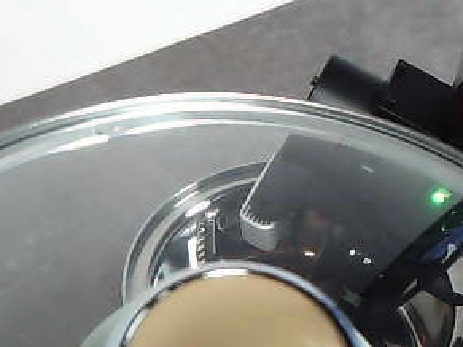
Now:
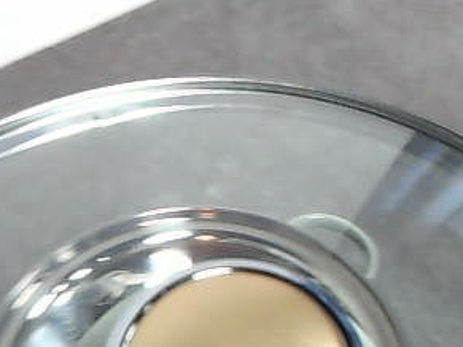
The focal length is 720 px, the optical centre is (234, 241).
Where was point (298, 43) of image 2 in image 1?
[420, 45]
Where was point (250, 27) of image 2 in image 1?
[377, 29]
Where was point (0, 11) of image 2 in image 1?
[161, 2]
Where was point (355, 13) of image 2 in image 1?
out of view
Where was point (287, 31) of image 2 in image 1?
[411, 33]
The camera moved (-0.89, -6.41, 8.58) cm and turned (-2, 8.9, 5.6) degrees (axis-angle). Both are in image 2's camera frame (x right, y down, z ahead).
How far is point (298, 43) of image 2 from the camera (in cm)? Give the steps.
Same point in image 1: (420, 45)
Lens distortion: small
Without the rotation = (420, 45) rotated by (2, -8.9, -5.6) degrees = (285, 11)
Parallax in y = 11 - 43 = -32 px
Pixels from centre = 11 - 241 = -230 px
Depth = (focal length × move down - pixels from centre × move ahead) / parallax = (720 × (-6.41) - (-230) × 8.58) / (-32) = (-4615.2 - (-1973.4)) / (-32) = -2641.8 / (-32) = 82.6 cm
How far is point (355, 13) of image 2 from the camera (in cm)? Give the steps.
Same point in image 1: out of view, so can't triangulate
Depth ≈ 88.2 cm
